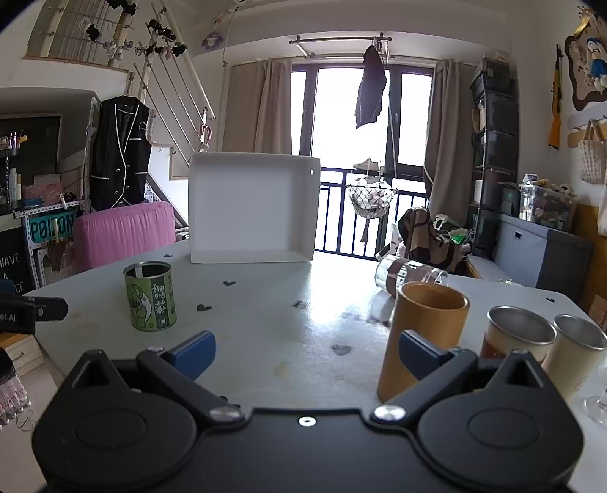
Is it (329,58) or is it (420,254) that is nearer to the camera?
(420,254)

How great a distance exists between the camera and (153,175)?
1.554 m

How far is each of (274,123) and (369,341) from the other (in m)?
2.657

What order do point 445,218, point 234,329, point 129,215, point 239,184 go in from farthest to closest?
point 445,218
point 129,215
point 239,184
point 234,329

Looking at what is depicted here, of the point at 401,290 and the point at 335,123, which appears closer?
the point at 401,290

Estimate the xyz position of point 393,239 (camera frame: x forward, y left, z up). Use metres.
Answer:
(2.432, -0.749, 0.203)

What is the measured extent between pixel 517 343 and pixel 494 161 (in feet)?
6.300

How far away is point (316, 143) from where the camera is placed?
2642 mm

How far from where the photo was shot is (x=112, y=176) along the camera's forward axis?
122.3 cm

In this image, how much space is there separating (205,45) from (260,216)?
249.5cm

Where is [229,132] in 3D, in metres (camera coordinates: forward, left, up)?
(2.699, 0.864, 1.384)

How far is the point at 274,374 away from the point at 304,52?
2.814m

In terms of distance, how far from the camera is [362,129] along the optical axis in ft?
8.063

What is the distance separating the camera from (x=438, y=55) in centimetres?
177.3

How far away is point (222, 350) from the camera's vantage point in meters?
0.323

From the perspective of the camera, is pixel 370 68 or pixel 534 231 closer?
pixel 534 231

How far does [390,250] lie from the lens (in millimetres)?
2443

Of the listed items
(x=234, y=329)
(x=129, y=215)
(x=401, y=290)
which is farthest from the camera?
(x=129, y=215)

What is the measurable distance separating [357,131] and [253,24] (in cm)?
145.9

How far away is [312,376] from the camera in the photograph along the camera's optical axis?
0.292 metres

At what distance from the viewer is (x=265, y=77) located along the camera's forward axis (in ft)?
7.889

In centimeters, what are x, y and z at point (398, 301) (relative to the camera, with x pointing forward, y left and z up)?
(23.8, -7.8, -3.5)

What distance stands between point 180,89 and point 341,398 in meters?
2.209
